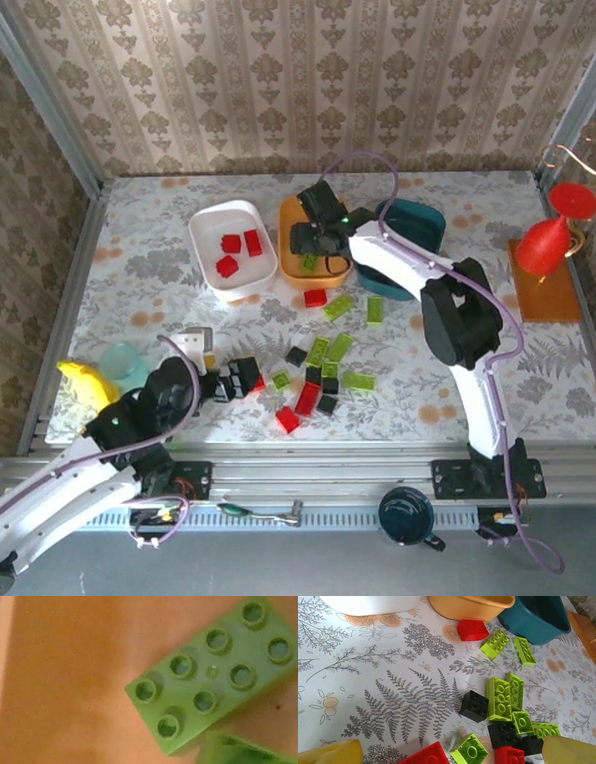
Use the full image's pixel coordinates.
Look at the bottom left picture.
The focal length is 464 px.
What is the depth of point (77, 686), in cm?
17.0
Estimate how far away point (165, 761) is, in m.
0.185
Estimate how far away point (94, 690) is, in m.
0.180
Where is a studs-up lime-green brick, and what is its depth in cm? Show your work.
Pixel: (220, 688)
Opposite edges: (147, 725), (287, 624)
Span in pixels = √((287 − 147)² + (725 − 624)²) = 173 px
Physical span ≈ 6.2 cm
Distance from the camera = focal length × physical span ÷ span in pixels = 464 × 6.2 ÷ 173 = 16.6 cm
